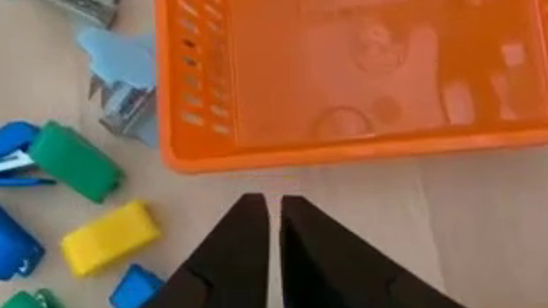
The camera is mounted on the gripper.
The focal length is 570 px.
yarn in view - no
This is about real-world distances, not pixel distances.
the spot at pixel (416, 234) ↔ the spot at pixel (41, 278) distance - 16 centimeters
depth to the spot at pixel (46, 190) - 25 centimeters
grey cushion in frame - no
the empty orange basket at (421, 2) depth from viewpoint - 23 centimeters
